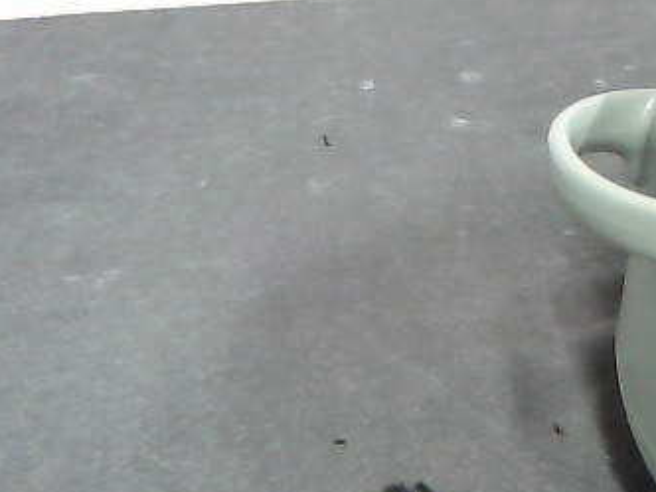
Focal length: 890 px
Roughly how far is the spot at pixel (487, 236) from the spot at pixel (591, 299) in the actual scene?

The 3D distance between the spot at pixel (487, 236) and the spot at pixel (591, 299) comes to 0.067 meters.

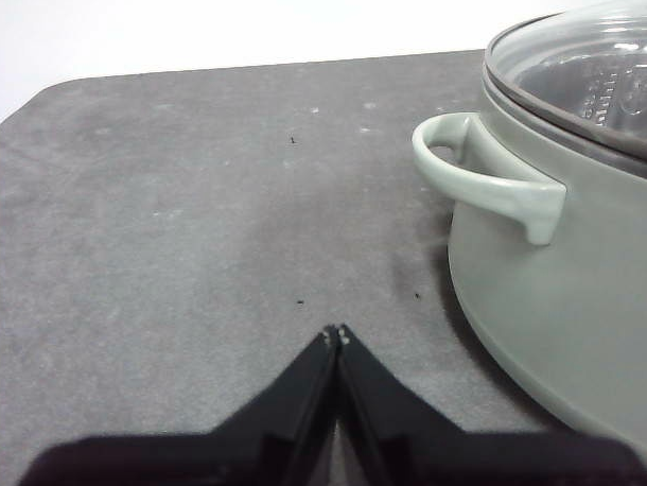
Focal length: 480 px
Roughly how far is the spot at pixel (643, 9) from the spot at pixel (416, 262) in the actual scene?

The 3D distance between the spot at pixel (643, 9) and the spot at pixel (416, 262) comes to 0.199 meters.

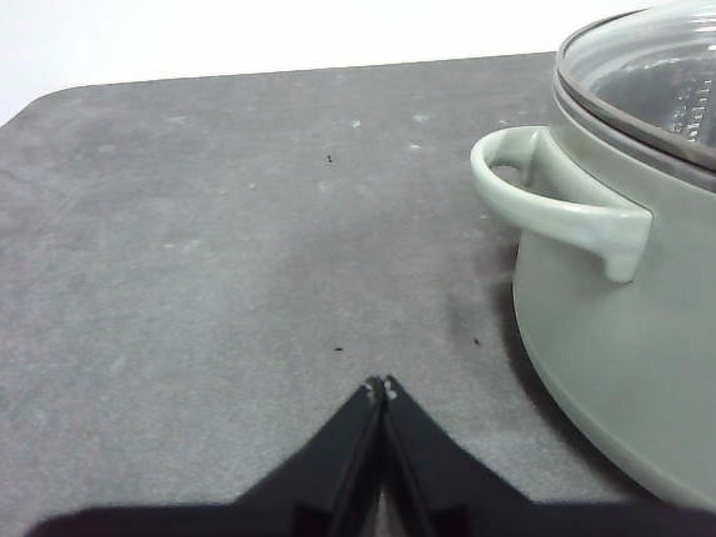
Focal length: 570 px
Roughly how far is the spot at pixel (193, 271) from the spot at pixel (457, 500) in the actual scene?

The 3D distance between the spot at pixel (193, 271) and the spot at pixel (457, 500) comes to 0.320 meters.

